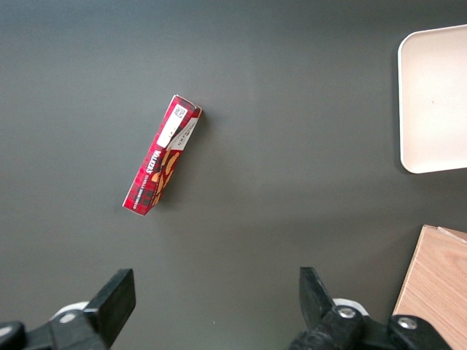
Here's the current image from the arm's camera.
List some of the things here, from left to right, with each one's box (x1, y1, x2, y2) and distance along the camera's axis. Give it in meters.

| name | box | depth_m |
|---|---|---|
| red shortbread cookie box | [123, 95, 202, 215] | 0.450 |
| white rectangular tray | [398, 25, 467, 174] | 0.537 |

